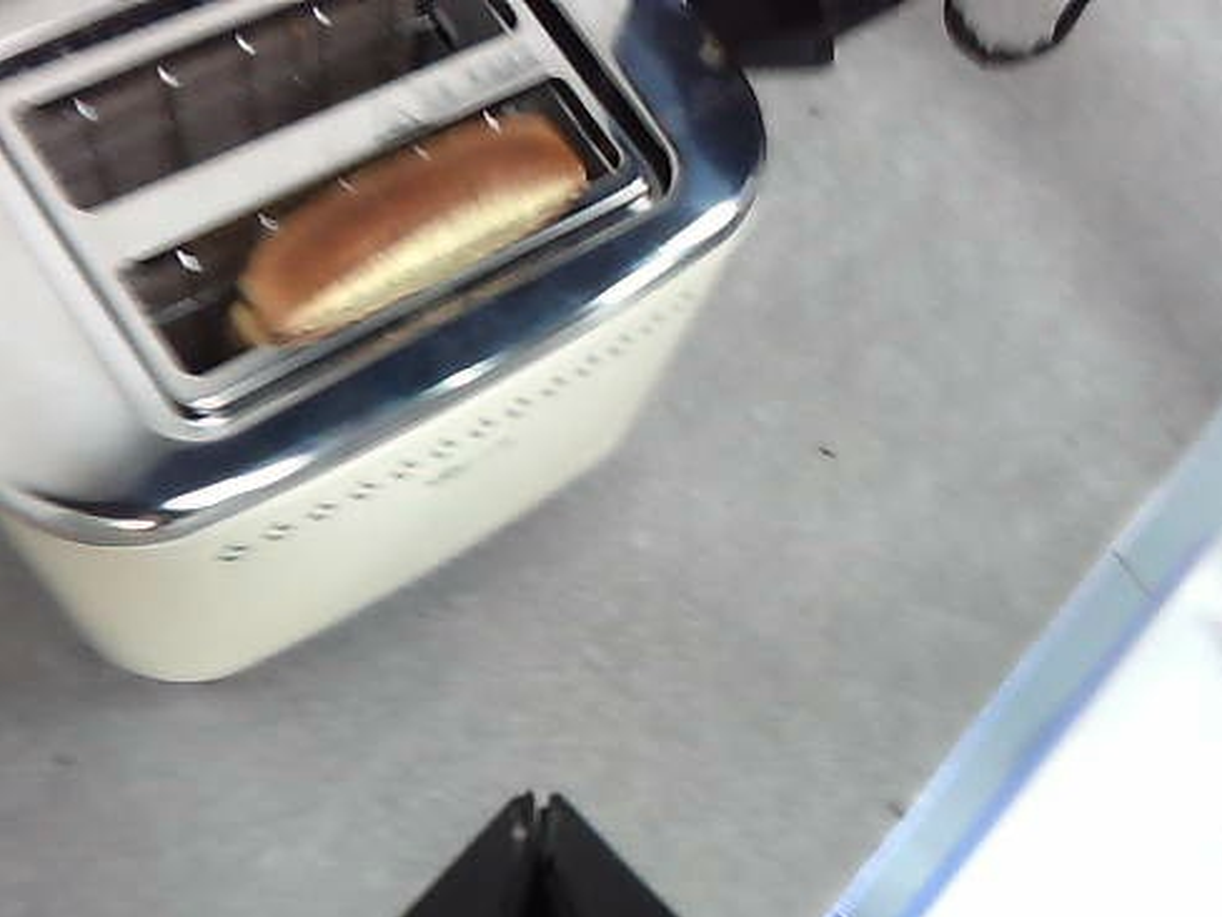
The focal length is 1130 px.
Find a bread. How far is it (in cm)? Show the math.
Location: (454, 199)
Endpoints: (235, 304), (569, 143)
Span in the image = √((569 − 235)² + (304 − 143)²) = 371 px
Real span ≈ 10.2 cm
Depth = focal length × real span / span in the image = 1130 × 10.2 / 371 = 31.1 cm
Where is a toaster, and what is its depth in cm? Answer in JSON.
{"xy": [294, 507], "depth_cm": 30.3}
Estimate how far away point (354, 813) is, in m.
0.44
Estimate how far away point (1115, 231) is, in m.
0.59
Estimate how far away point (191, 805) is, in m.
0.43
